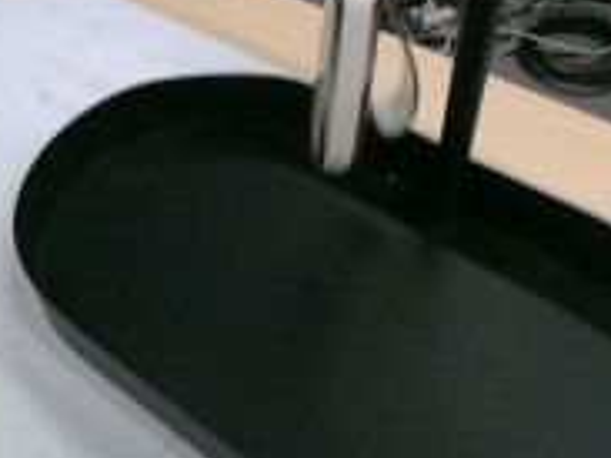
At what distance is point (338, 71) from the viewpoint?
24.3 centimetres

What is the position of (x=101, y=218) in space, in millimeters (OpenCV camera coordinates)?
(-91, -4, 318)

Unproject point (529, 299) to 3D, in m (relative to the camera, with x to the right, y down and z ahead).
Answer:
(0.086, 0.028, 0.289)

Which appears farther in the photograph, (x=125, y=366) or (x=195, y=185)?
(x=195, y=185)

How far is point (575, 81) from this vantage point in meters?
1.410

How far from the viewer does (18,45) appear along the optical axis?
41.0 cm

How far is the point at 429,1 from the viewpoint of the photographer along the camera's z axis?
1.557 metres

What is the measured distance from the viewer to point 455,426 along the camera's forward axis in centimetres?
25.3

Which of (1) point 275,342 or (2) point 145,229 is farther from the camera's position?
(2) point 145,229

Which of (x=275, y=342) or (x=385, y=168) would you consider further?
(x=385, y=168)

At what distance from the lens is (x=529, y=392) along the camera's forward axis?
0.262 m

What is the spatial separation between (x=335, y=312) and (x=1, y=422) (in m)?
0.132

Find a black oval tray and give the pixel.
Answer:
[191, 399]

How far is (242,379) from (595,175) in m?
0.206

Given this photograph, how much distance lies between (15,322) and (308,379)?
12.0 cm

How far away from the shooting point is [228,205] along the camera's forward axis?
32.3 centimetres

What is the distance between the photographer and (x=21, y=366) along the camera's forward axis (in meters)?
0.267

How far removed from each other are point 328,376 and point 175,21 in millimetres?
248
